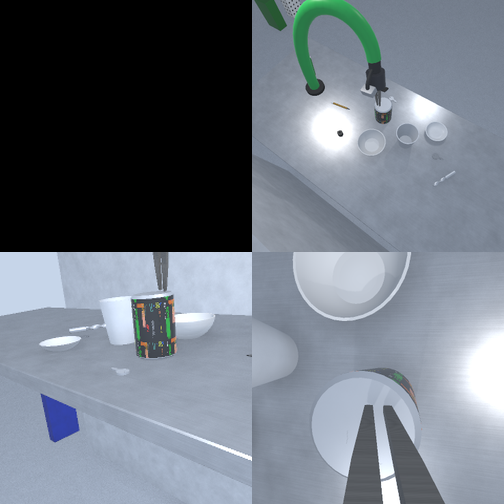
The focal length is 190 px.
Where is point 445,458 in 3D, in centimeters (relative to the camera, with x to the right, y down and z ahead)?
(7.6, 9.3, 21.6)

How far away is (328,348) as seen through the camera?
22.8 cm

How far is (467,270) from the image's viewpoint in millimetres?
200

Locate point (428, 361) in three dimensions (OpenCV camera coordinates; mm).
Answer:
(55, -18, 211)

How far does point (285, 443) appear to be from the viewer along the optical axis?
24.7 cm

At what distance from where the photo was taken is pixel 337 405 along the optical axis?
0.11 meters

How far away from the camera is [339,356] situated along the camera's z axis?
226mm

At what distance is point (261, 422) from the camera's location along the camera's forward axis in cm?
25.1

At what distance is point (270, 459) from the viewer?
25.3cm

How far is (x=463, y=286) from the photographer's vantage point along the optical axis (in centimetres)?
20.1

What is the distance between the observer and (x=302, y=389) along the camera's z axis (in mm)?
237
